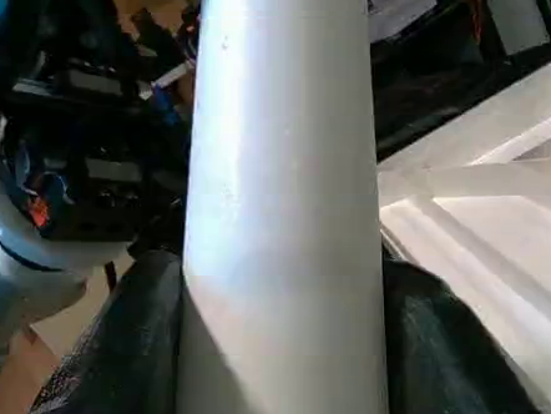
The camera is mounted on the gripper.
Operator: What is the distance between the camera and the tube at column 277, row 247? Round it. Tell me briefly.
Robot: About 9 cm from the camera.
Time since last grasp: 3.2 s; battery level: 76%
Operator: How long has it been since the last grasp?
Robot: It has been 3.2 s since the last grasp.
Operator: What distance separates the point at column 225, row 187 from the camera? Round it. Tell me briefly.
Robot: Around 10 cm.
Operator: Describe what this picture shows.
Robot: A close-up view from a gripper shows a long white cylinder between two dark fingers, with a pale ribbed structure on the right and dark equipment beside a white rounded machine part on the left.
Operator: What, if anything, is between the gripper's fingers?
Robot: A smooth white cylindrical object is between the two dark fingers.
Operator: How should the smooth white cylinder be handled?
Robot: Grip it evenly from both sides, firmly enough that its smooth, rounded surface doesn't slip or roll.
